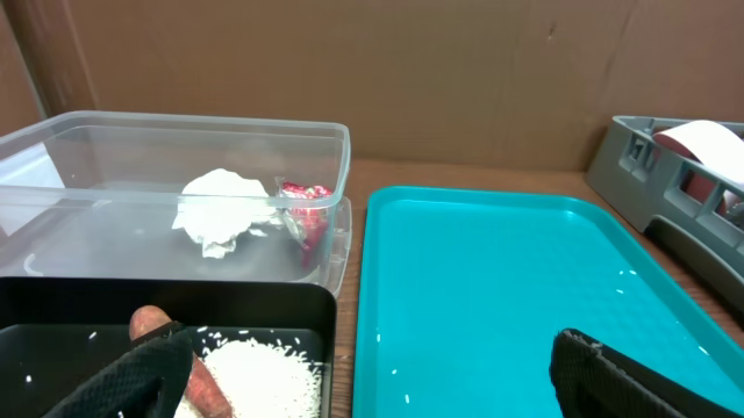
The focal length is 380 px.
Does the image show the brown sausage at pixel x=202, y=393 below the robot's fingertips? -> yes
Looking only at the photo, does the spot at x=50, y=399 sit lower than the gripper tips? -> yes
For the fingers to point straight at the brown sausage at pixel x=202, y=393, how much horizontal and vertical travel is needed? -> left: 10.5 centimeters; down: 13.1 centimeters
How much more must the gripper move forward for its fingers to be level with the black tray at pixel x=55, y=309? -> 15.2 centimeters
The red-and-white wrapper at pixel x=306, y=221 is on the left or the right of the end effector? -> left
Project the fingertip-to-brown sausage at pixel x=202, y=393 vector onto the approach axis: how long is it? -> 8.6 centimeters
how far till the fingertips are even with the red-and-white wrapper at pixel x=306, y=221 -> 19.1 centimeters
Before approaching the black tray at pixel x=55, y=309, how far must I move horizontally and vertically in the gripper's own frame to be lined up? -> left: 24.4 centimeters; down: 12.2 centimeters
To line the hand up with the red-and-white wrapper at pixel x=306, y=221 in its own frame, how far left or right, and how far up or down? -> left: 5.3 centimeters; down: 6.6 centimeters
